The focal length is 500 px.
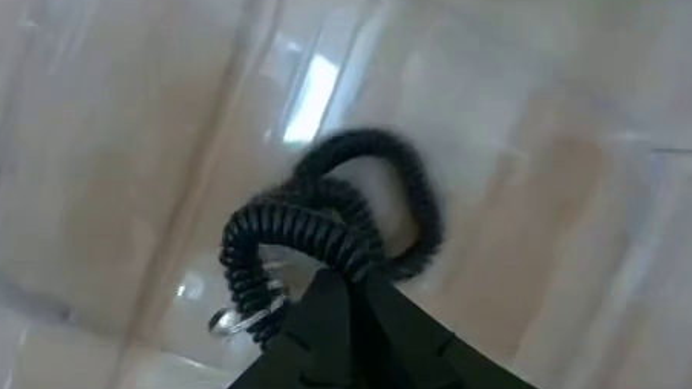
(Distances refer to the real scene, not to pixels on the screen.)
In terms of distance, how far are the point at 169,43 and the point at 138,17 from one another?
1.1 cm

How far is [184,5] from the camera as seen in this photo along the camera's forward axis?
0.486ft

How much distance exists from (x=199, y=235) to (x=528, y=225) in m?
0.122

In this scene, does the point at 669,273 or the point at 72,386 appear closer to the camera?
the point at 72,386

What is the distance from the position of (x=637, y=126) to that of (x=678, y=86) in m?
0.023

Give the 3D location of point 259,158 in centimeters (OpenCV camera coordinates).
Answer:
(-2.9, -1.2, 16.1)

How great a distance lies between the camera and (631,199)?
20.5cm

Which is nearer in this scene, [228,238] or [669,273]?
[228,238]

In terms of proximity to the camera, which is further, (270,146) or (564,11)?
(564,11)

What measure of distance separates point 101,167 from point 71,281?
38 millimetres

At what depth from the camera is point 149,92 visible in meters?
0.149

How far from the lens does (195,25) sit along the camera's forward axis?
15.0 centimetres

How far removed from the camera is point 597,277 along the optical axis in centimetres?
20.7

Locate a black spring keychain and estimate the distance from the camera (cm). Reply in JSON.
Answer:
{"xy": [323, 219], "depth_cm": 14.0}

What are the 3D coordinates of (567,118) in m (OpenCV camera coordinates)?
(0.081, -0.028, 0.190)

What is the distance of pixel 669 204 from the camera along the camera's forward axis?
0.690 feet

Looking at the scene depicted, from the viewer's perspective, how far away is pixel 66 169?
0.146 metres

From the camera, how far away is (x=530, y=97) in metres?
0.185
